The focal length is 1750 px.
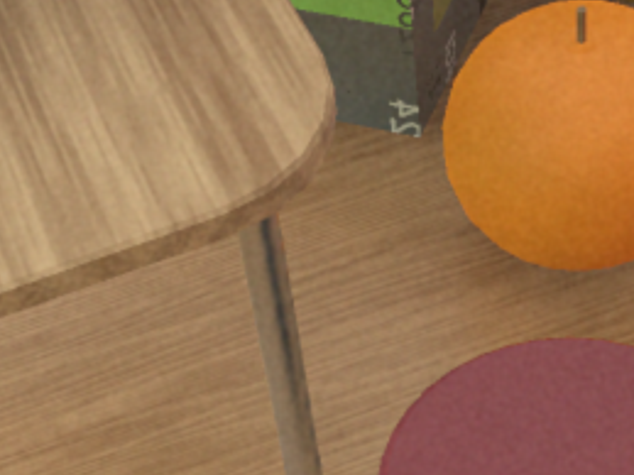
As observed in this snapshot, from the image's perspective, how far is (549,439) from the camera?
1.009 feet

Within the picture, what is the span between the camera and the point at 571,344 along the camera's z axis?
32.2 centimetres

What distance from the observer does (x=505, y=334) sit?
47.9 centimetres

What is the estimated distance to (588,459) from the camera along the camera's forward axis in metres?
0.30

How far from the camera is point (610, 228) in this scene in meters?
0.45

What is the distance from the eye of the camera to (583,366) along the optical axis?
31.8 cm

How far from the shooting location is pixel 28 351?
49.3 cm
